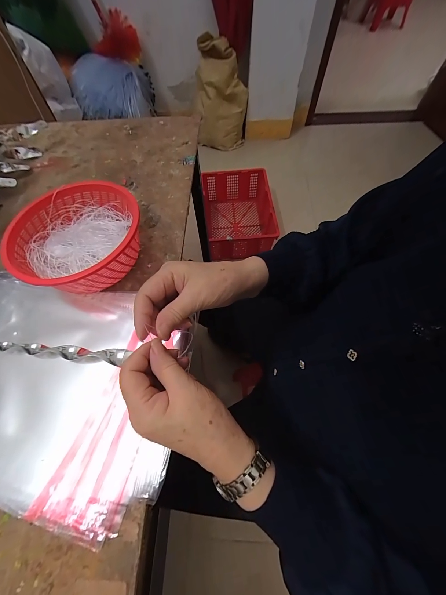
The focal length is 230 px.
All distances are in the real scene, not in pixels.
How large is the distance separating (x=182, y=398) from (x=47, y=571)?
0.216m

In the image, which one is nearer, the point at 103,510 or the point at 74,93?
the point at 103,510

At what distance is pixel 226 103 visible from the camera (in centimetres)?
153.6

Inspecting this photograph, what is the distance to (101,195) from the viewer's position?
36.5cm

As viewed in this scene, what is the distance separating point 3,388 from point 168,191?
40.0 cm

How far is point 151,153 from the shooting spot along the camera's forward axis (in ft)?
1.693

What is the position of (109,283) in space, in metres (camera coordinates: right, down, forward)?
(-0.163, -0.019, 0.327)

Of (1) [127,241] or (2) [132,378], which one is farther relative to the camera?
(1) [127,241]

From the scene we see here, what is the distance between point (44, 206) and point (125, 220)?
11.6 centimetres

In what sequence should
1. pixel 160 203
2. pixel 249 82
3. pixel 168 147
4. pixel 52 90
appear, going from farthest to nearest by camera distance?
pixel 249 82 > pixel 52 90 > pixel 168 147 > pixel 160 203

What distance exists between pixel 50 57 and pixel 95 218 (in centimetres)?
131.8

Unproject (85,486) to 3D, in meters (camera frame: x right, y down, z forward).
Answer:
(-0.137, 0.187, 0.227)

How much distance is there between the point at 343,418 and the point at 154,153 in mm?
616

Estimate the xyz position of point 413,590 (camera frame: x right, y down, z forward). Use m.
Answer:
(0.131, 0.202, 0.167)

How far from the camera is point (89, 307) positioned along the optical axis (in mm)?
325

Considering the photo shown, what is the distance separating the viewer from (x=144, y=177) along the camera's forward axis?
1.566 ft

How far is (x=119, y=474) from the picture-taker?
0.774 ft

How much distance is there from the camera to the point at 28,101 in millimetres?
800

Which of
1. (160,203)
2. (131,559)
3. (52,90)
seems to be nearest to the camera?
(131,559)

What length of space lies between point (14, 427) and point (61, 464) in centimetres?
8.0

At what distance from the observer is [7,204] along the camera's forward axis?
0.461m

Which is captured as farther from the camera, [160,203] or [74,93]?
[74,93]

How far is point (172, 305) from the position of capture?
228 millimetres
